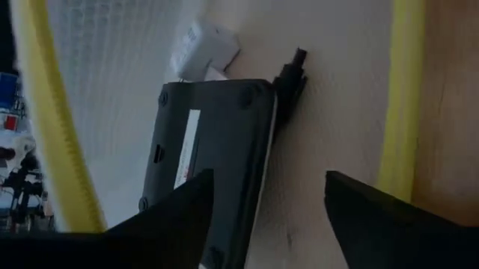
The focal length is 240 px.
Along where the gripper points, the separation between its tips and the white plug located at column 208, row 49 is 11.2 centimetres.
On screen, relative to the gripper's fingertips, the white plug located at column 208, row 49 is higher.
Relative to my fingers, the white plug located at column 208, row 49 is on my left.
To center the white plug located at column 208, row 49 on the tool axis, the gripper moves 3.7 centimetres left and 5.5 centimetres up.
